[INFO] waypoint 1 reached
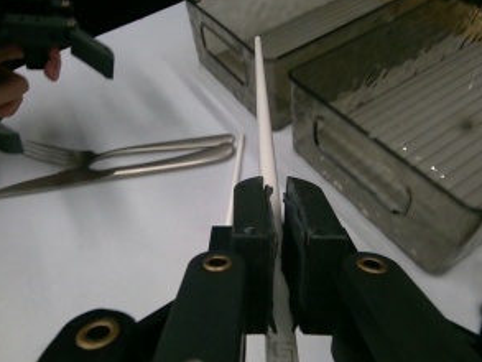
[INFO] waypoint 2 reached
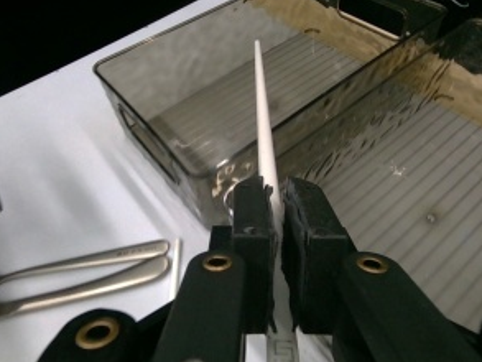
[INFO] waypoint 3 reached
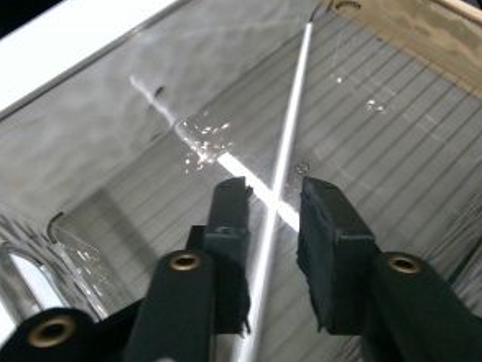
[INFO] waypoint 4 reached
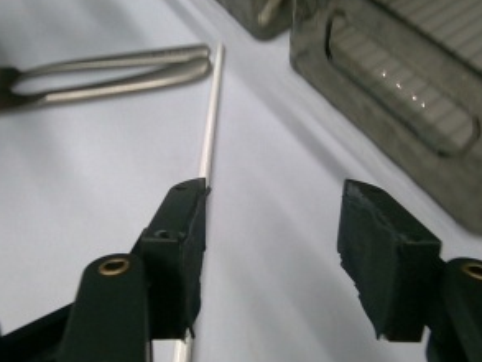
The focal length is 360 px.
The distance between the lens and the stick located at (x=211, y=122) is 22 centimetres.
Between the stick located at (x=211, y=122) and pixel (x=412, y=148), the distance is 11 centimetres.
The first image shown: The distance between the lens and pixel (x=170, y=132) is 35 centimetres.
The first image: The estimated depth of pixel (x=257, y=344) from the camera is 22 centimetres.
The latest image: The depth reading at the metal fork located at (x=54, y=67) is 24 centimetres.
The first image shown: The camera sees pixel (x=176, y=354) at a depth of 5 centimetres.
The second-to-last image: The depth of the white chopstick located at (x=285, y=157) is 21 centimetres.
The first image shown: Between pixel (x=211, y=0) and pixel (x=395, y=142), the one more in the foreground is pixel (x=395, y=142).
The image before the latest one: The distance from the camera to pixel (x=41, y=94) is 14 centimetres.
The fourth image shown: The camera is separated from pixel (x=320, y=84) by 21 centimetres.
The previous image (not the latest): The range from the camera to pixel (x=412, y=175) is 20 centimetres.
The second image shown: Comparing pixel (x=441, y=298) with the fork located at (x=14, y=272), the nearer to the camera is pixel (x=441, y=298).
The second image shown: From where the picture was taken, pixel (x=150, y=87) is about 33 centimetres away.
